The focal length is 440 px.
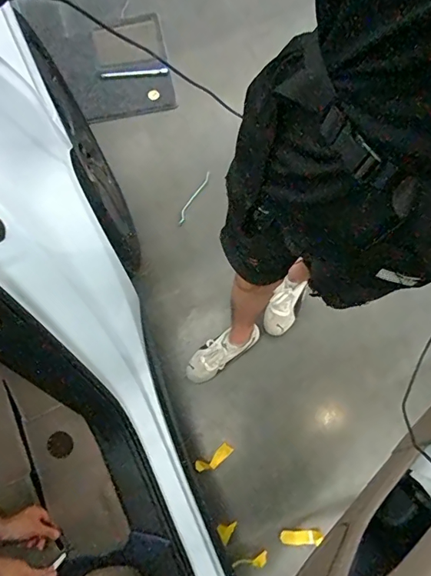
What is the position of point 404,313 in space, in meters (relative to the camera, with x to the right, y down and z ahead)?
(0.621, 0.084, 1.448)

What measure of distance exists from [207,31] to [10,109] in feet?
4.347

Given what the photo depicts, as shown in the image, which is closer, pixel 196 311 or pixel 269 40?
pixel 196 311

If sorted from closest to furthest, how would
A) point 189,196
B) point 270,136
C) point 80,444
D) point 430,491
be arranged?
point 270,136
point 430,491
point 80,444
point 189,196

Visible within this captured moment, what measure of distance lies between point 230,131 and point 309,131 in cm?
126.8

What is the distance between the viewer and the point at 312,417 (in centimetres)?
144.0

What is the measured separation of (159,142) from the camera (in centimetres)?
162.4

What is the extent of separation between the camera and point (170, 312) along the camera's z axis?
147.3cm

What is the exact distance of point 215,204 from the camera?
5.227 ft

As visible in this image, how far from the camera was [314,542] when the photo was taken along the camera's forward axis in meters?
1.297

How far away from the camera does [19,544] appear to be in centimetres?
93.8

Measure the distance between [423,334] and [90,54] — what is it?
154.0cm

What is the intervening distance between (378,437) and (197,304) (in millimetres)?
730

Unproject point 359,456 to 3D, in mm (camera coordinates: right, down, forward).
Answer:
(458, 537, 1399)

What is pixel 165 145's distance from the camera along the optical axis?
1626mm

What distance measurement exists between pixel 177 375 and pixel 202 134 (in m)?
0.895

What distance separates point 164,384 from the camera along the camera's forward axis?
1.371 meters

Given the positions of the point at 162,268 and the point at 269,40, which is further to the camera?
the point at 269,40

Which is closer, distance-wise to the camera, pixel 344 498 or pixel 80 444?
pixel 80 444

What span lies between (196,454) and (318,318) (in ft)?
1.909

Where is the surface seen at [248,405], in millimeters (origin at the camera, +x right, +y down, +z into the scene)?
(107, 380, 1419)

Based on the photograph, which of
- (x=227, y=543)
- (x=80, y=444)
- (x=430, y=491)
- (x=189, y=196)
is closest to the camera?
(x=430, y=491)

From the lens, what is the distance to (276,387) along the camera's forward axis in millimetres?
1442
